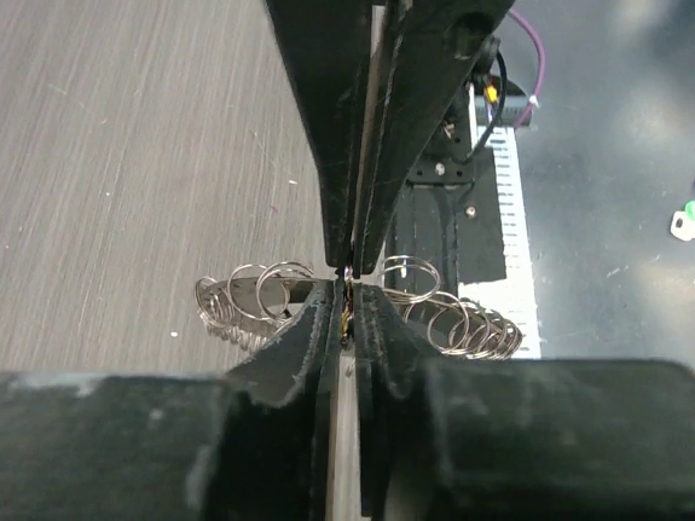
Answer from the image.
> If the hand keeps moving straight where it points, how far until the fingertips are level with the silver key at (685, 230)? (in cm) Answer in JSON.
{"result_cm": 20.8}
